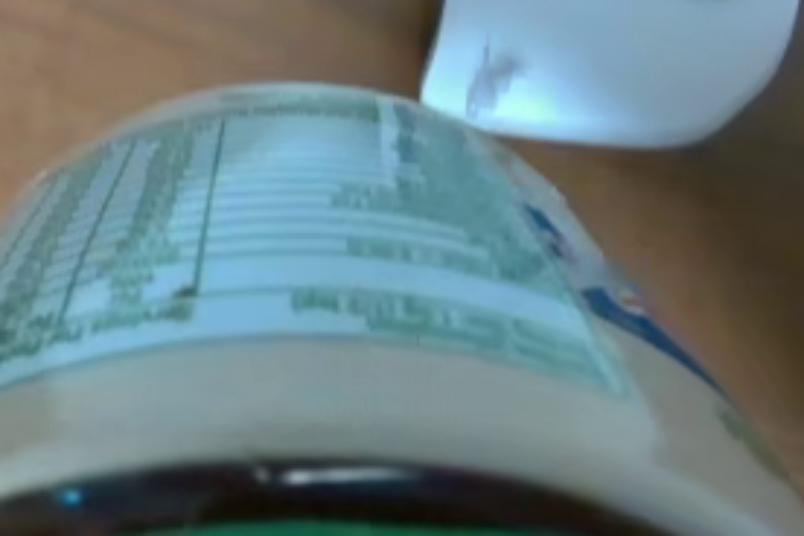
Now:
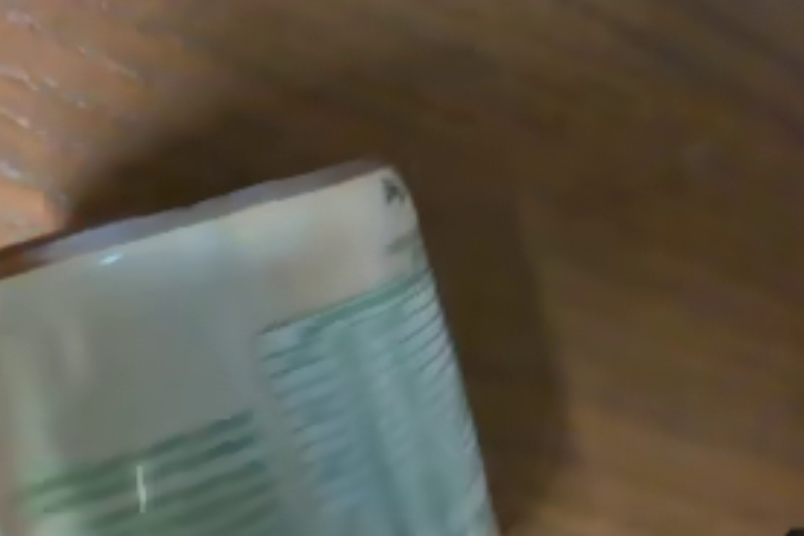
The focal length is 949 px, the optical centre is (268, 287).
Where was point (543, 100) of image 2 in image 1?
out of view
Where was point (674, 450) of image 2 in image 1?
out of view
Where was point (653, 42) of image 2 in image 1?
out of view
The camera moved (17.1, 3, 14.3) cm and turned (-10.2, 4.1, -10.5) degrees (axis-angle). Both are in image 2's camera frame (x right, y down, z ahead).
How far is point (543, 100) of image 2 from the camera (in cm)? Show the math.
Match in image 1: out of view, so can't triangulate
Depth by eye ≈ 16.2 cm
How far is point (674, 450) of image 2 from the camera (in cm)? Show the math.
Match in image 1: out of view, so can't triangulate
Depth by eye ≈ 17.0 cm
